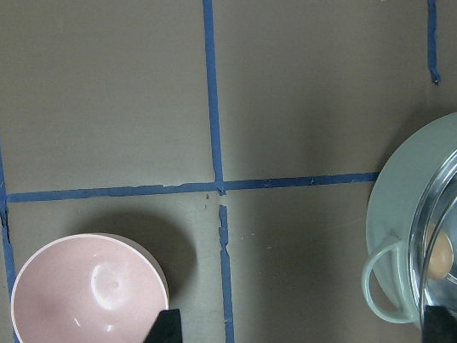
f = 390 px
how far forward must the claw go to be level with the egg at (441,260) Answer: 22.5cm
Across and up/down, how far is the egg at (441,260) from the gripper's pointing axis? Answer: right 15.8cm, down 5.0cm
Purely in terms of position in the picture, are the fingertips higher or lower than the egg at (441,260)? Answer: lower
